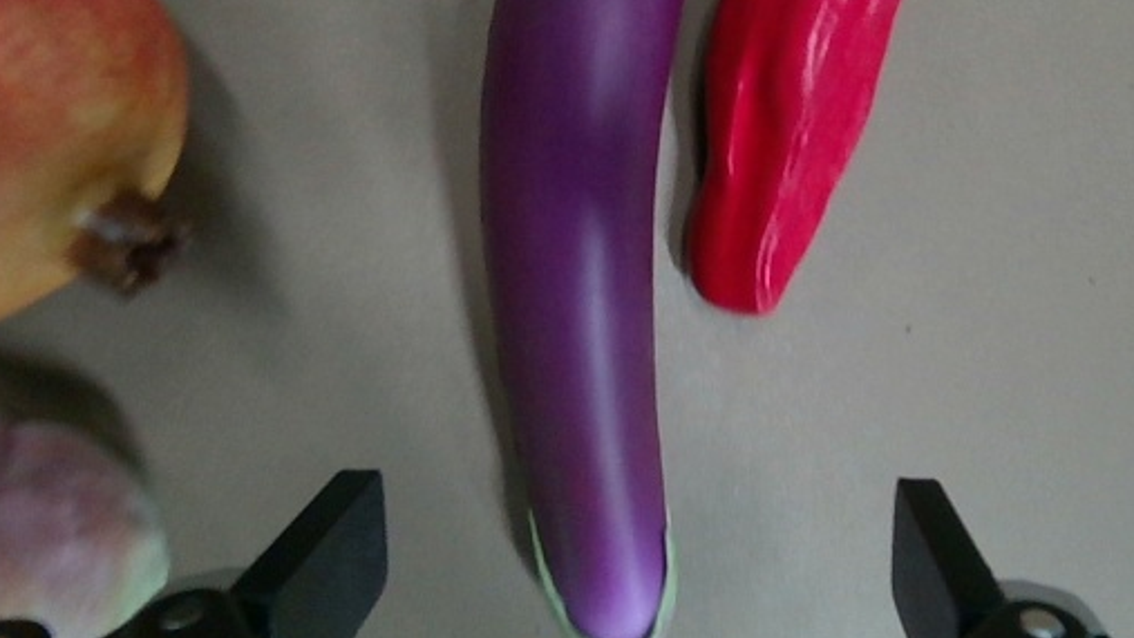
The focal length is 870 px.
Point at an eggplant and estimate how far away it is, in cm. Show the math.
Pixel: (578, 222)
Edges: (483, 241), (653, 247)
Apparent size = √((653 − 483)² + (247 − 241)²) = 170 px
Physical size ≈ 3.9 cm
Depth = focal length × physical size / apparent size = 870 × 3.9 / 170 = 20.0 cm
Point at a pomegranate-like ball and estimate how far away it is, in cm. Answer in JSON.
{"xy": [63, 99], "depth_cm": 12.1}
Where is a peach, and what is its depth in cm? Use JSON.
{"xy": [50, 522], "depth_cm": 16.8}
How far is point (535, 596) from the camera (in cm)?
25.5
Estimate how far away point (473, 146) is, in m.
0.209
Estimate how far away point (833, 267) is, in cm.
25.5
